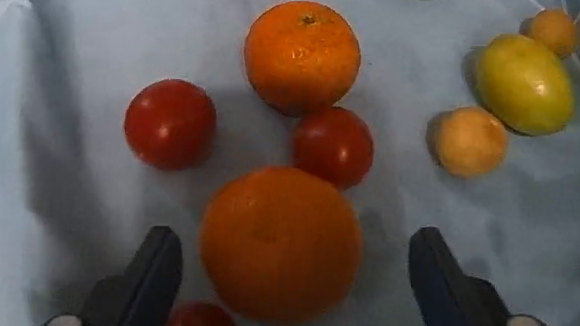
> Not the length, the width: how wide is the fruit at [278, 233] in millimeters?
44
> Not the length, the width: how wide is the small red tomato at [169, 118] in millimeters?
31
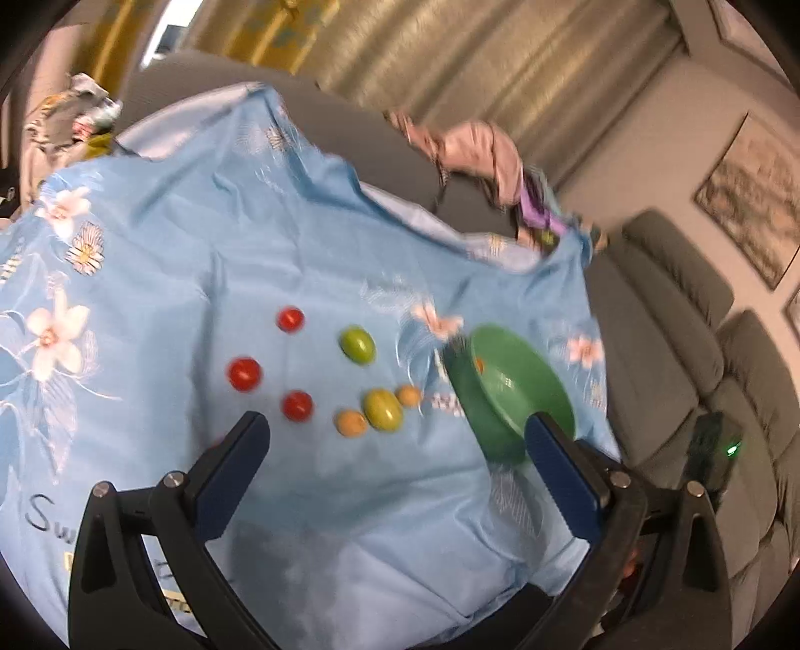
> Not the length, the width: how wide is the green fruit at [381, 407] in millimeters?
35
